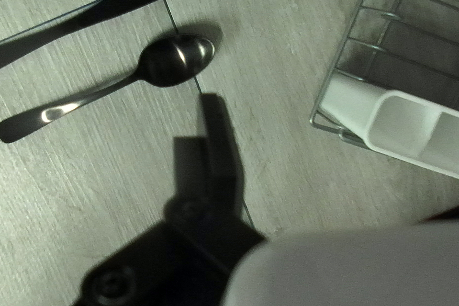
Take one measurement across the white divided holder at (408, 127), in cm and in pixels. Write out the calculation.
Physical size ≈ 4.4 cm
Opposite edges: (416, 164), (436, 103)
Size in pixels = √((436 - 416)² + (164 - 103)²) = 64 px
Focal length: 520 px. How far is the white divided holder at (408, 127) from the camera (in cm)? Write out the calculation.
Distance from the camera = focal length × physical size / size in pixels = 520 × 4.4 / 64 = 35.8 cm
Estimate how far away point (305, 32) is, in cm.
43.6
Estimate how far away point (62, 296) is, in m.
0.48
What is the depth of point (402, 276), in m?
0.07
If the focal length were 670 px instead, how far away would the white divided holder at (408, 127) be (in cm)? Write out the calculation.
Distance from the camera = focal length × physical size / size in pixels = 670 × 4.4 / 64 = 46.1 cm
